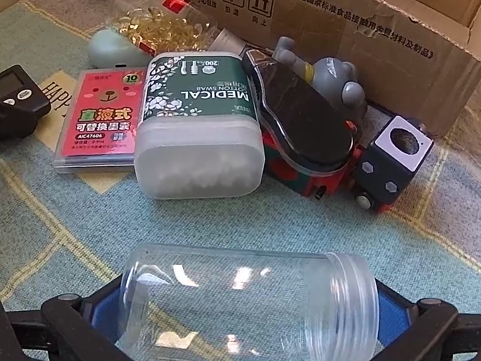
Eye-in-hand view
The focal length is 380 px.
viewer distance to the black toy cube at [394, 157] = 17.3 cm
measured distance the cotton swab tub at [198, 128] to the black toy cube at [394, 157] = 9.6 cm
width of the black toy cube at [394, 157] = 2.8 cm
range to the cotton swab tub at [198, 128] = 17.5 cm
